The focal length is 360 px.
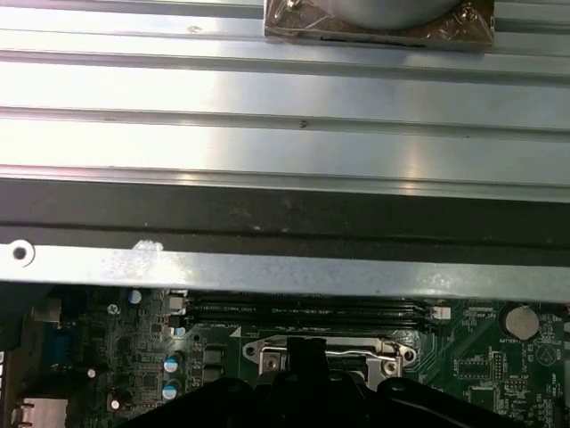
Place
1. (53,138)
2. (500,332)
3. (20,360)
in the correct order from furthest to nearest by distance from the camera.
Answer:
1. (53,138)
2. (500,332)
3. (20,360)

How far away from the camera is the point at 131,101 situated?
0.239 m

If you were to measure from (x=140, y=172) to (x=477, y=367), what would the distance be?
0.811 feet

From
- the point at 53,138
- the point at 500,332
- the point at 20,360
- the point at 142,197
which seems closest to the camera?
the point at 142,197

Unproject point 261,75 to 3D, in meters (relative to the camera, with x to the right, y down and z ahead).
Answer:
(-0.015, -0.098, 0.244)

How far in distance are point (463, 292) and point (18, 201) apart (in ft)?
0.270

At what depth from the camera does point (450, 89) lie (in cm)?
24.5

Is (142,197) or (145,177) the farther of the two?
(145,177)

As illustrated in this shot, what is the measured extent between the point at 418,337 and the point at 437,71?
0.591 feet

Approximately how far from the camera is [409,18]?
22.9 centimetres

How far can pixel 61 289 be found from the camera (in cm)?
19.3

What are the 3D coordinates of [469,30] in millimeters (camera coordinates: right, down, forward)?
(128, -128, 239)

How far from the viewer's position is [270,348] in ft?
0.667

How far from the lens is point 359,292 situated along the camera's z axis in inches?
2.51

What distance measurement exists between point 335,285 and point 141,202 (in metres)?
0.038

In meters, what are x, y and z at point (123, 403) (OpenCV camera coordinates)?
(-0.091, 0.106, 0.199)

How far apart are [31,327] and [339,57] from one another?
249 mm

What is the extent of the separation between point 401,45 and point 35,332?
0.942 feet

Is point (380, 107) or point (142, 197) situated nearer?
point (142, 197)

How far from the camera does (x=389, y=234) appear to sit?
6.3 cm

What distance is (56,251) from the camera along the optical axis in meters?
0.063

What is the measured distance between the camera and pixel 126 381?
0.204m

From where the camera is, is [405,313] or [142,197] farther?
[405,313]
